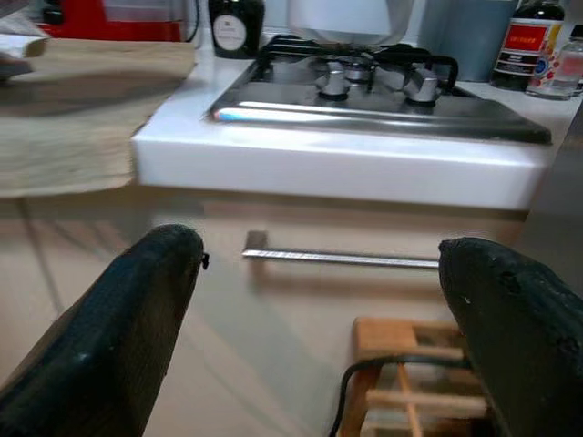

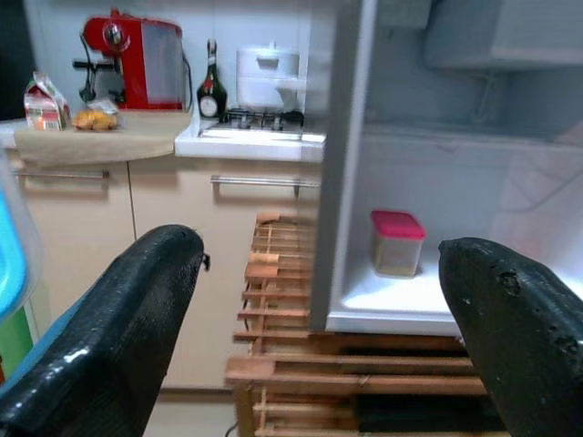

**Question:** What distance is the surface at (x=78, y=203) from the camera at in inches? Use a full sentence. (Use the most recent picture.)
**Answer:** Looking through the camera, the surface at (x=78, y=203) is about 32.4 inches away.

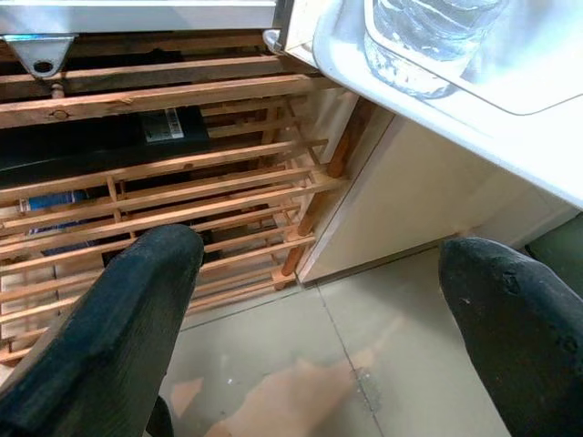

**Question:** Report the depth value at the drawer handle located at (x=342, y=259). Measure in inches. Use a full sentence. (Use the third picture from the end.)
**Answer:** The range from the camera to the drawer handle located at (x=342, y=259) is 11.2 inches.

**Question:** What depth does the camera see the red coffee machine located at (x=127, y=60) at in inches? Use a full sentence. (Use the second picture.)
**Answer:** The camera's distance to the red coffee machine located at (x=127, y=60) comes out to 39.5 inches.

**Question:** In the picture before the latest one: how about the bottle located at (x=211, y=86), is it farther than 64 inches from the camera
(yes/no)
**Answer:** No.

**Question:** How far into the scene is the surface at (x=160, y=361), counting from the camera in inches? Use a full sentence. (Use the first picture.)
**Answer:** Relative to the camera, the surface at (x=160, y=361) sits at a depth of 2.9 inches.

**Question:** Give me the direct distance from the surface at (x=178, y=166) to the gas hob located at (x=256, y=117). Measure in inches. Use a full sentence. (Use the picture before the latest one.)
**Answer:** Between the surface at (x=178, y=166) and the gas hob located at (x=256, y=117), the distance is 11.9 inches.

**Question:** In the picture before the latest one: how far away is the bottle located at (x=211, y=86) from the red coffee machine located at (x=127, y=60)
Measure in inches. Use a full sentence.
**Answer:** Measured point to point, the red coffee machine located at (x=127, y=60) and the bottle located at (x=211, y=86) are 9.5 inches apart.

